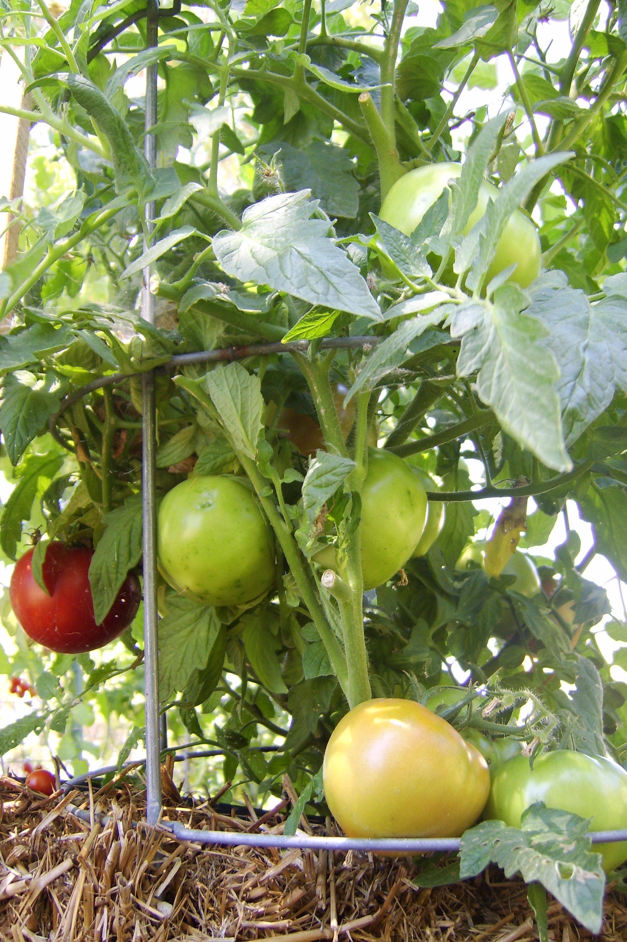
Depth of the green tomato at x=428, y=191 from the viewer in centimetres? A rough figure will do. Leave out the unit.
51
I'm checking: the red ripe tomato at x=68, y=602 further than 98 cm from the camera?
No.
The point at x=250, y=534 vs the point at x=437, y=611, which is nearer the lens?
point at x=250, y=534
From the camera, how far is the point at x=464, y=194 in centimetres? A rough figure will do. Leave out the unit.
43
Could you estimate how far the point at x=625, y=560 is from the camera in centimetres? A rough figure will do. Leave out the unit.
67
Taking depth into account, what's the distance between the red ripe tomato at x=68, y=602 and the green tomato at x=428, y=191 in centimetres? A rough figure will do. Leave out the unit.
33
how far is it the point at x=464, y=194 to the point at x=625, y=560
(in centimetres) A rough figure will do. Leave out the unit.
33
